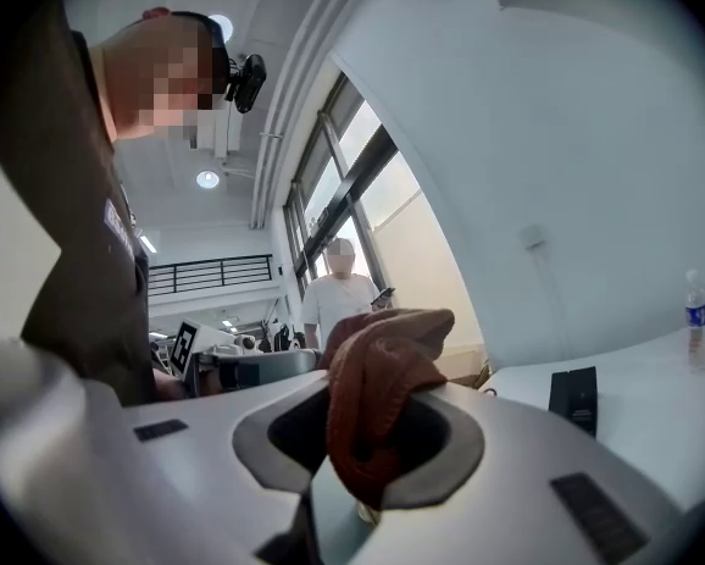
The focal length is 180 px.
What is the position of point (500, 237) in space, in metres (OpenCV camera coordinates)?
(0.632, -0.192, 0.644)

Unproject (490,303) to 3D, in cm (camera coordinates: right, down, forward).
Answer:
(62.1, 9.6, 70.7)

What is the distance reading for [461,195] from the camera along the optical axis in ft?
2.473

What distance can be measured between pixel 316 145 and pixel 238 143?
1.571m

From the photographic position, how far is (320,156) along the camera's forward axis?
2.619 m

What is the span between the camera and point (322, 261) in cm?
270.4

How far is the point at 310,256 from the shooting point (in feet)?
9.457

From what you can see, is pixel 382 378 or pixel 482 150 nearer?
pixel 382 378

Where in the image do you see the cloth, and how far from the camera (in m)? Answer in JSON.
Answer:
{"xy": [372, 391], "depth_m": 0.084}

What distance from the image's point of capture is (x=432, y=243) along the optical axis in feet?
4.165

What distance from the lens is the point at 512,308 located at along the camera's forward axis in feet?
2.063

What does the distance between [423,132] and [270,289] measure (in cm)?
395.0

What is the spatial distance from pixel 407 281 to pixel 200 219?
15.472 feet

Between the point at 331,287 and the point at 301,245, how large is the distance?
2.468m

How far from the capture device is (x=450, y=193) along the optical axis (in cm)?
79.6

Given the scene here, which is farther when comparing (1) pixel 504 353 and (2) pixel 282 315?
(2) pixel 282 315

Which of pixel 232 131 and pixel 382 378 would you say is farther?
pixel 232 131

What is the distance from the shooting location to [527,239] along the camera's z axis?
0.552 metres

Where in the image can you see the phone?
(573,397)
